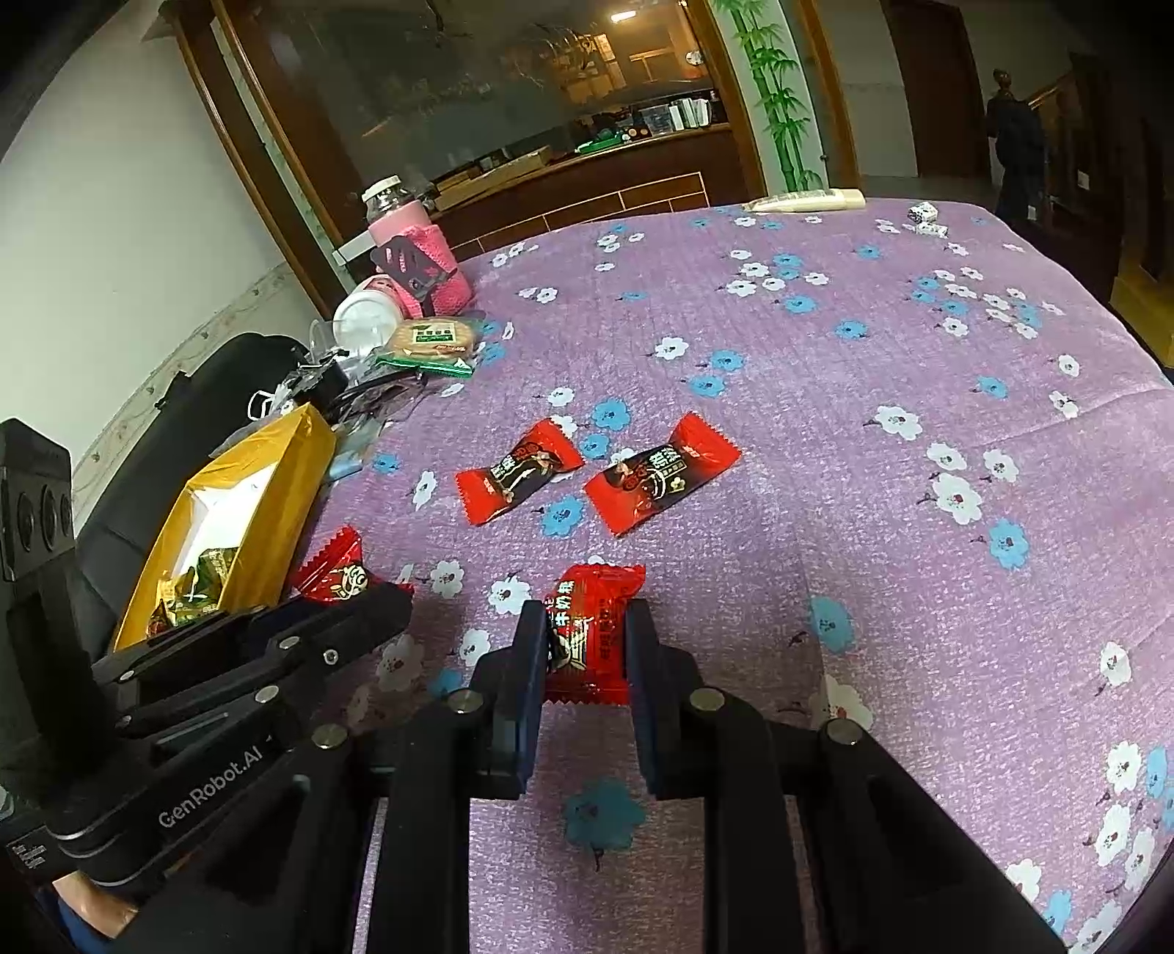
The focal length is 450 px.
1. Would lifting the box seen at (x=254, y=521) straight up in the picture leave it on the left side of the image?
yes
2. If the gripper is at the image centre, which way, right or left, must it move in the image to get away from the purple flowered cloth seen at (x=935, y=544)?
left
